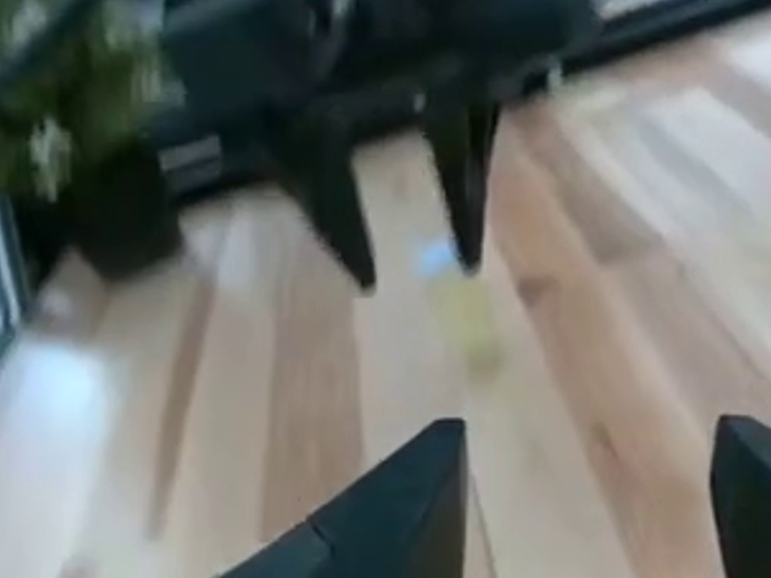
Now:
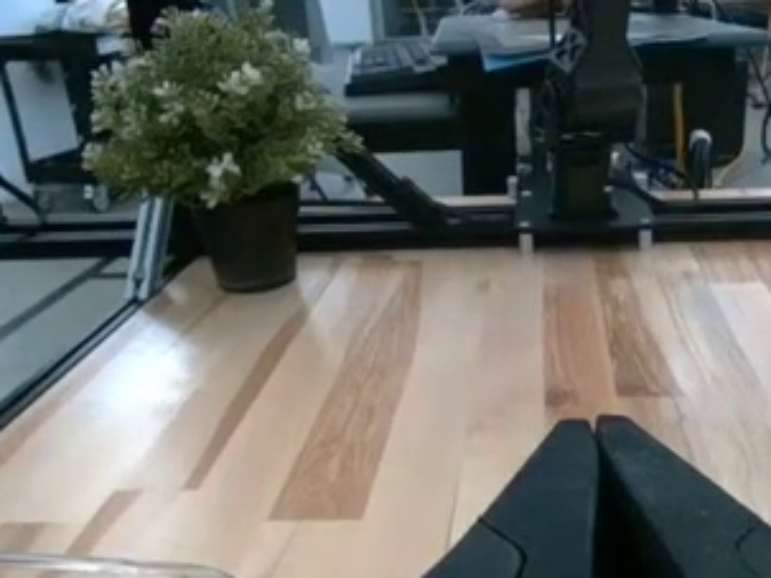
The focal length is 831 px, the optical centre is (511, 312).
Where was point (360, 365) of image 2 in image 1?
[296, 321]
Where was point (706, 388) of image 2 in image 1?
[690, 226]
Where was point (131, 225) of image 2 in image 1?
out of view
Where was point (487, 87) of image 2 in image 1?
out of view
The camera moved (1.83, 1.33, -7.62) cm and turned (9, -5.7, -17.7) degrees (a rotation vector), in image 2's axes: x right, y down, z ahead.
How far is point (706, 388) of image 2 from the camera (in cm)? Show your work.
Same point in image 1: (690, 226)
Lens distortion: small
Without the rotation = (690, 226) rotated by (-9, 5.7, 17.7) degrees = (776, 428)
Disparity in x = 776 − 706 = 70 px
Pixels from centre = 776 − 511 = 265 px
Depth = (focal length × move right − pixels from centre × move ahead) ÷ disparity = (831 × 1.83 − 265 × (-7.62)) ÷ 70 = (1520.73 − (-2019.3)) ÷ 70 = 3540.03 ÷ 70 = 50.6 cm
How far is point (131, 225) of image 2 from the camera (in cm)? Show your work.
Same point in image 1: out of view, so can't triangulate
Depth by eye ≈ 74.6 cm
